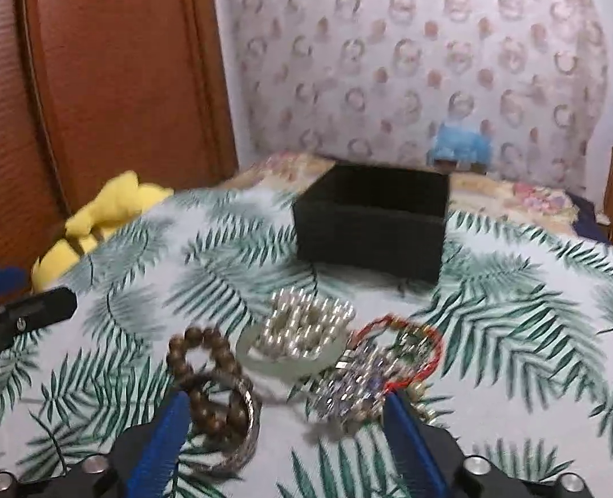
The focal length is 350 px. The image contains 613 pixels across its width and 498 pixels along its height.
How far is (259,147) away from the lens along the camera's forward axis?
2.458m

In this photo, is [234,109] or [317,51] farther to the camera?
[234,109]

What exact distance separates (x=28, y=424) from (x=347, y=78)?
87.03 inches

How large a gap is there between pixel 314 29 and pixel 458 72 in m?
0.884

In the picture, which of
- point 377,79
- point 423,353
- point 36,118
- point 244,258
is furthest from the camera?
point 377,79

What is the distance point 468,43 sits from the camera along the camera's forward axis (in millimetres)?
1603

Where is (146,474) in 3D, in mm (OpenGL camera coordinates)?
(-39, -53, -65)

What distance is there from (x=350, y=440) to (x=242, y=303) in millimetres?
146

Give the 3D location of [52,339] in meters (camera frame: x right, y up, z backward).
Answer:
(-0.234, -0.074, -0.255)

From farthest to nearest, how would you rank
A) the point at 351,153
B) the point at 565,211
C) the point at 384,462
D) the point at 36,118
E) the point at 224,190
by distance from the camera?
the point at 351,153
the point at 565,211
the point at 36,118
the point at 224,190
the point at 384,462

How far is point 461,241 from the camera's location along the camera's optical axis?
1.107 feet

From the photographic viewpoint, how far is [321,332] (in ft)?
0.721

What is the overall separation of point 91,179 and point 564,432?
115.3 cm

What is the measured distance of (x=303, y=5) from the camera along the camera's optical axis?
71.73 inches

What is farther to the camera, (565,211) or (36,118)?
(565,211)

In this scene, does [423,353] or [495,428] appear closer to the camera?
[495,428]

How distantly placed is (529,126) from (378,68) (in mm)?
939

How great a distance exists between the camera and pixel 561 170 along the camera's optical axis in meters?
1.638

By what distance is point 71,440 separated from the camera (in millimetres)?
165

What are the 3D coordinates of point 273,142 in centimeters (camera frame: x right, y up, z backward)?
(-22.4, 75.2, -239.5)

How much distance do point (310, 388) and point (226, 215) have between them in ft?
0.944

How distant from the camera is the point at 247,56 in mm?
2125

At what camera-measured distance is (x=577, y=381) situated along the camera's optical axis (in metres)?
0.173
